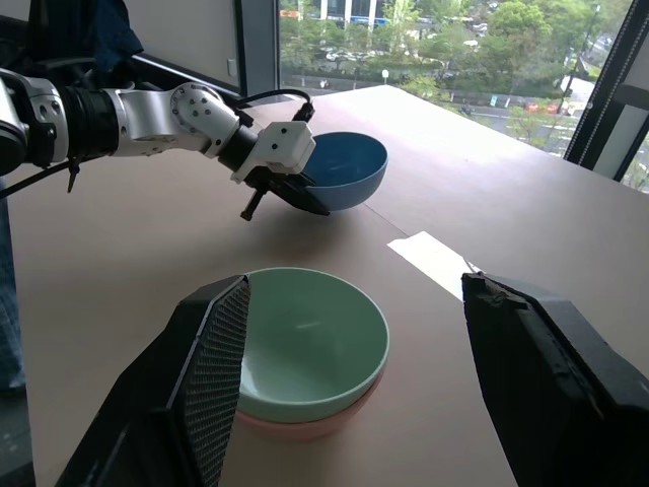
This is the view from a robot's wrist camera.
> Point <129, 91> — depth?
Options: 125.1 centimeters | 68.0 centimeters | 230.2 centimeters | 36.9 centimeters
36.9 centimeters
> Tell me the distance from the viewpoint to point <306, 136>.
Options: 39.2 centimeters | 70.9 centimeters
39.2 centimeters
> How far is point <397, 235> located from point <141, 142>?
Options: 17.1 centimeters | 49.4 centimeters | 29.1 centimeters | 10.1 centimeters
29.1 centimeters
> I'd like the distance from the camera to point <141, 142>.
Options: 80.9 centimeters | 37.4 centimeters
37.4 centimeters
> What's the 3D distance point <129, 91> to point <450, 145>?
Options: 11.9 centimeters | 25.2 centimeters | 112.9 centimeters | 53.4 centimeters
53.4 centimeters
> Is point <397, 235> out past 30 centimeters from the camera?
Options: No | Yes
Yes
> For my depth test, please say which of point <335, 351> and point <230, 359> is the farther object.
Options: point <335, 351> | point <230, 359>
point <335, 351>
